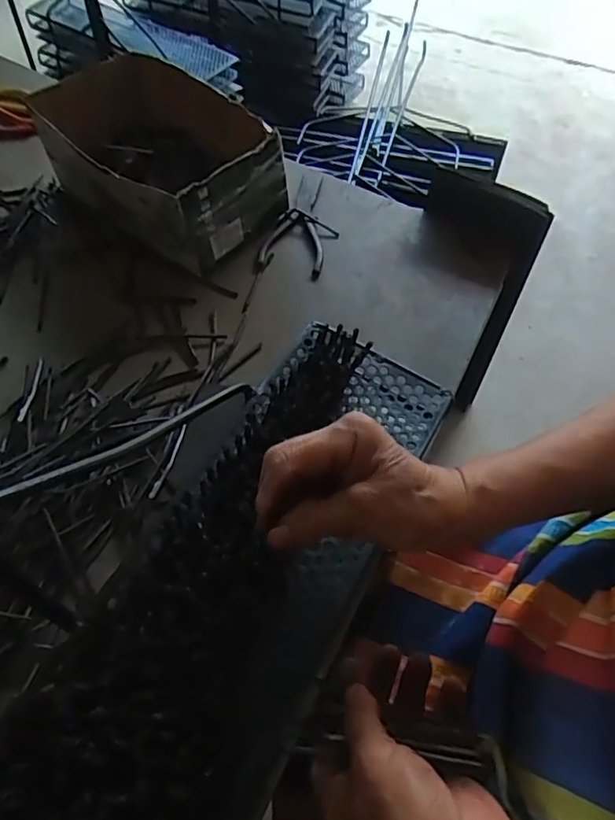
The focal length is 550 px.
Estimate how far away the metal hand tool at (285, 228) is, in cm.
69.2
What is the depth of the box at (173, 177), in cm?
69.3
